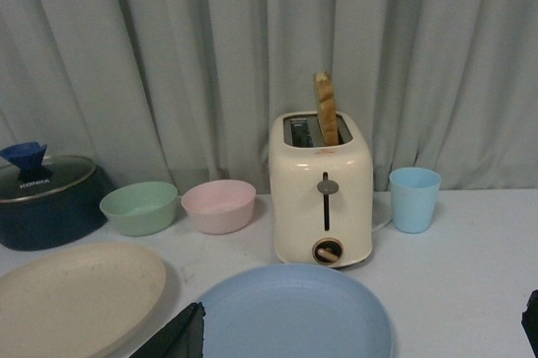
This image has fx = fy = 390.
Q: From the camera's own point of view, is the blue cup toward its right or left?
A: Right.
Q: Between the blue cup and the image centre, which has the larger pixel x-coordinate, the centre or the object?
A: The object.
Q: Nudging the beige plate at pixel column 73, row 303 so it sits further from the image's vertical centre line means moving it which way, right or left?
A: Left.
Q: If this image were projected onto a see-through screen, is the pot at pixel column 51, row 194 on the right or left for viewers behind the screen?
A: Right.
